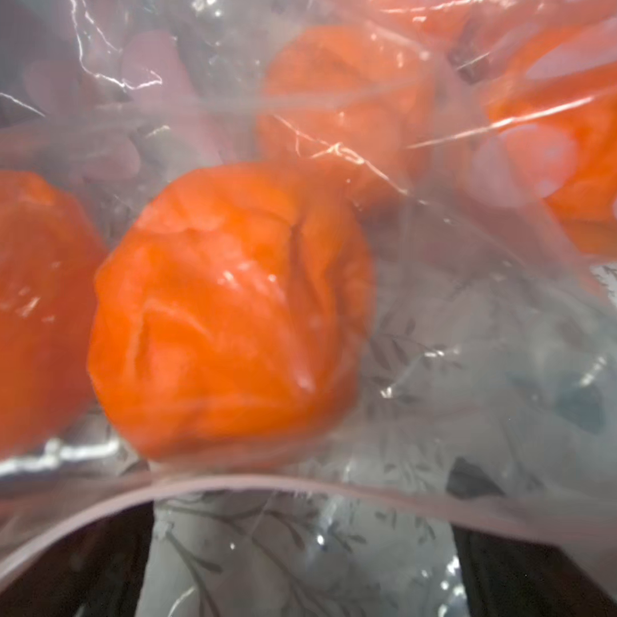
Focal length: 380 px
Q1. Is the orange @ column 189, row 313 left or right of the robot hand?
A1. Left.

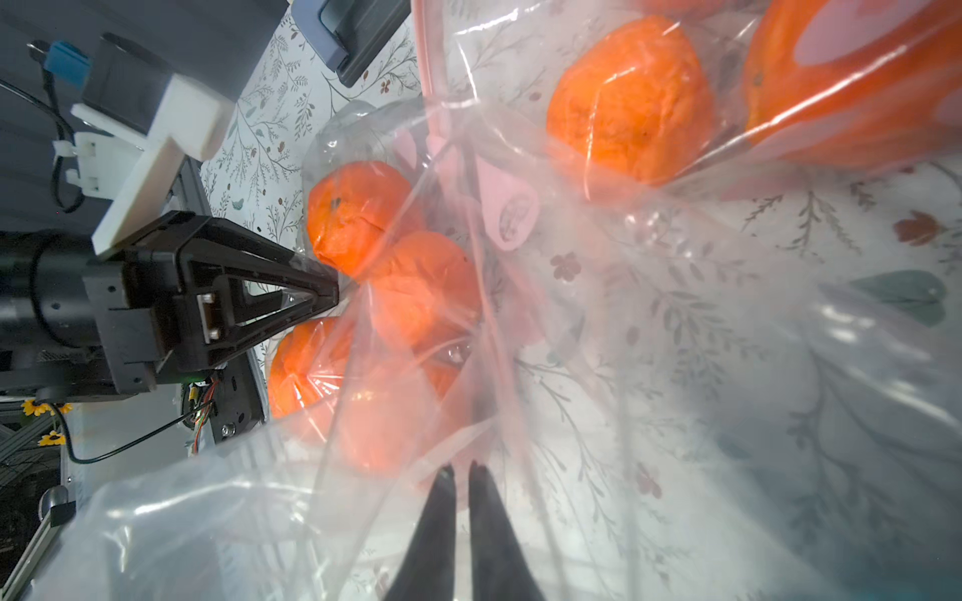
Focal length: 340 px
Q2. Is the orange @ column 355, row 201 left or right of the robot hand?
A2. Left.

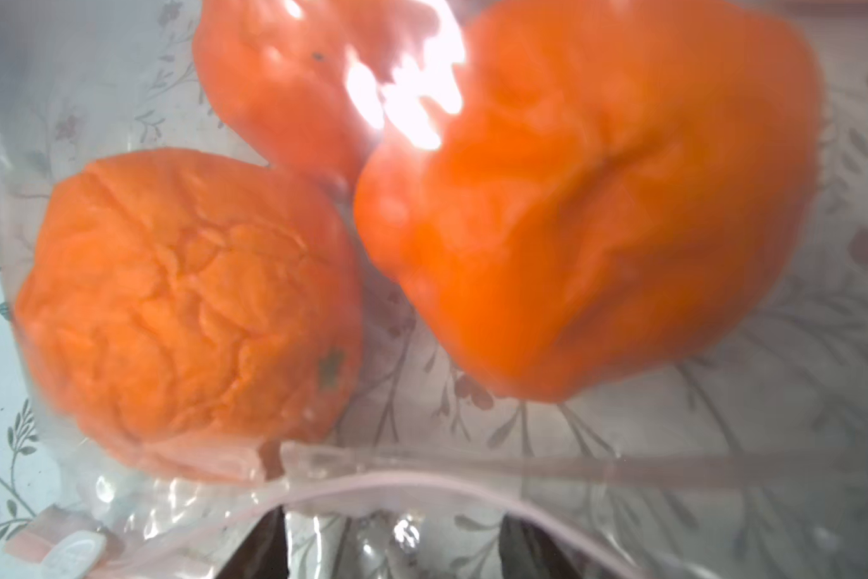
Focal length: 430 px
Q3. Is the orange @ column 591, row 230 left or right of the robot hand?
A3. Right.

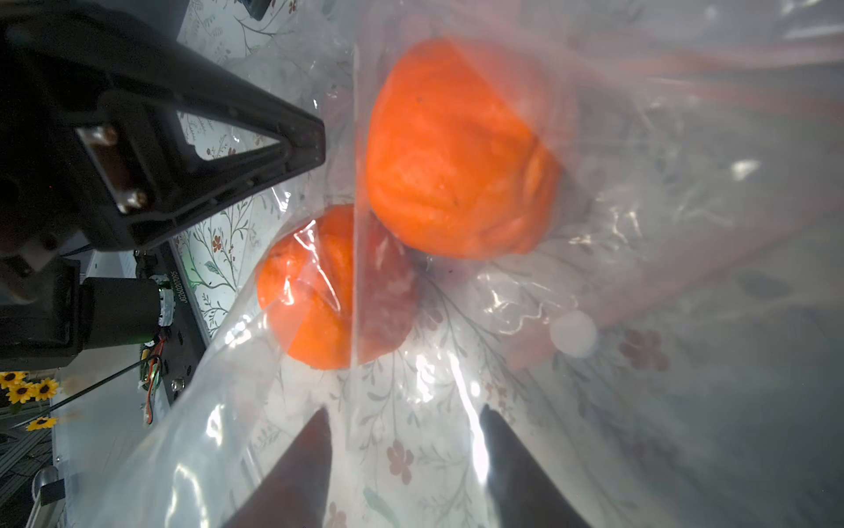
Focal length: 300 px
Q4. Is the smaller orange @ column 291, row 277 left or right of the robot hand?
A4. Left.

